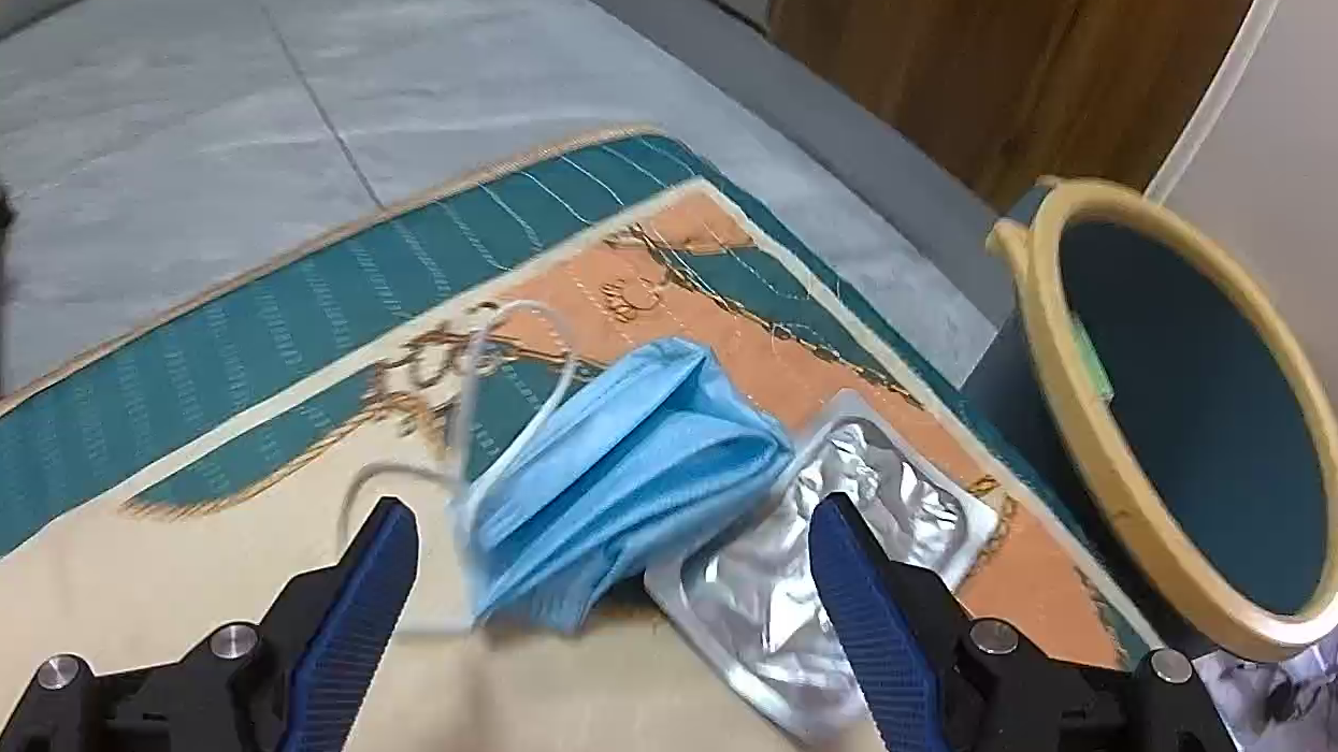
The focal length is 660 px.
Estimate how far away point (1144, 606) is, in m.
0.160
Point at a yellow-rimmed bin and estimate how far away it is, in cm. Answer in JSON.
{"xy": [1144, 499], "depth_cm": 15.7}
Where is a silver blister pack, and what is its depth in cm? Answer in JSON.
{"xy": [774, 588], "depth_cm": 15.8}
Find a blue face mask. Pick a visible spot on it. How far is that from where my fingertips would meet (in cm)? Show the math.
Where the fingertips would meet: pixel (606, 516), depth: about 13.1 cm
Blue face mask: pixel (628, 466), depth: about 15.4 cm
Ahead = object depth - fingertip depth = 15.4 - 13.1 = 2.3 cm
Right of the fingertips: about 0.5 cm
Down from the fingertips: about -0.6 cm
Total distance = sqrt(ahead^2 + right^2 + down^2) = sqrt(2.3^2 + 0.5^2 + (-0.6)^2) = 2.4 cm
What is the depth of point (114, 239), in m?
0.522
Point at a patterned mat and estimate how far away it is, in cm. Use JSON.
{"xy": [209, 389], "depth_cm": 18.2}
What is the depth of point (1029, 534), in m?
0.178
